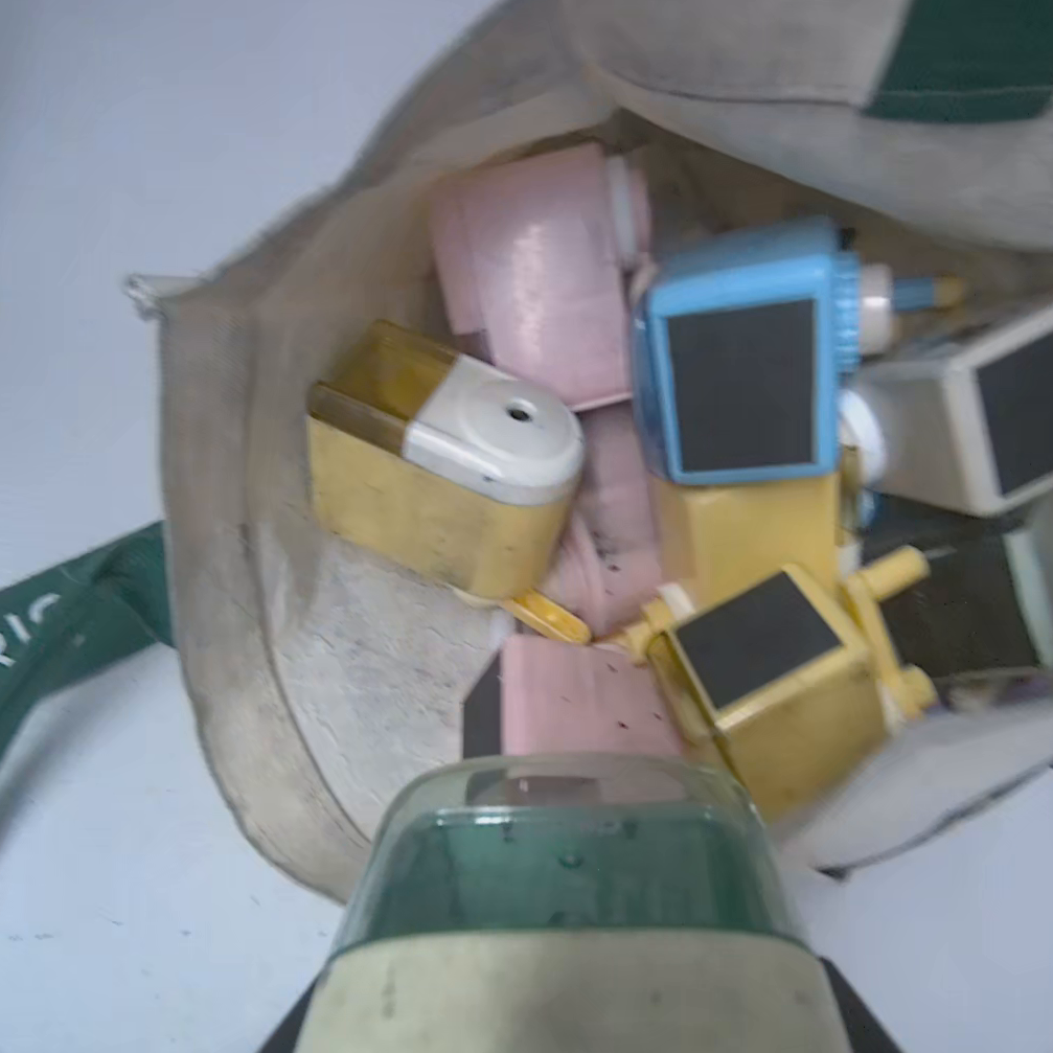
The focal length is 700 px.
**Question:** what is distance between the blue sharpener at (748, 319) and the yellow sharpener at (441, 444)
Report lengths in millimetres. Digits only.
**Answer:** 89

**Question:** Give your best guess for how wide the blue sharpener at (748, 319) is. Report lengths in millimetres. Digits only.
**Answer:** 59

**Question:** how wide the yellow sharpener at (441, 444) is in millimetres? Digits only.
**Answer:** 84

